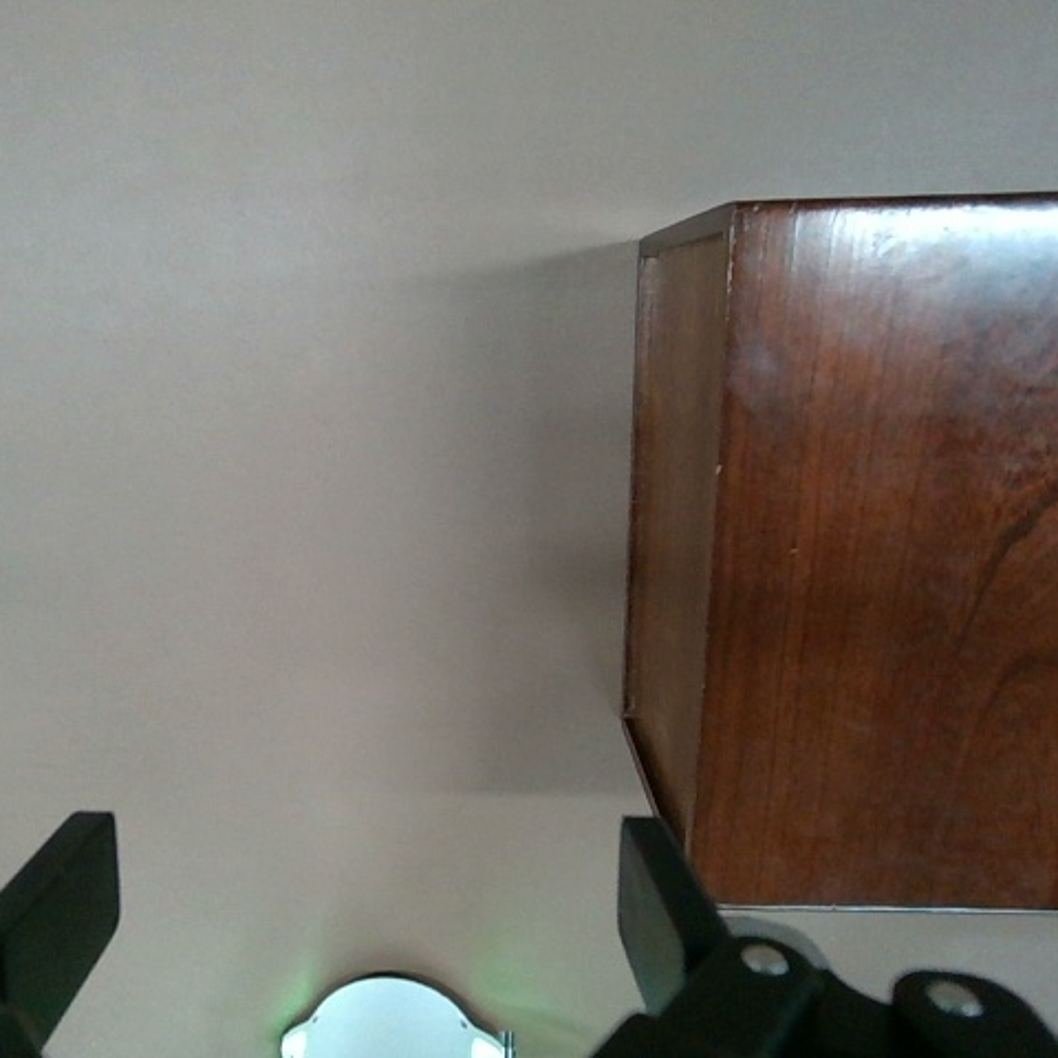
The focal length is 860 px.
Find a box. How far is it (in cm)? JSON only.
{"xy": [900, 552], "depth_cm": 38.6}
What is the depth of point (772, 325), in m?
0.365
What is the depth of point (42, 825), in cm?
69.8
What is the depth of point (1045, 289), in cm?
35.5
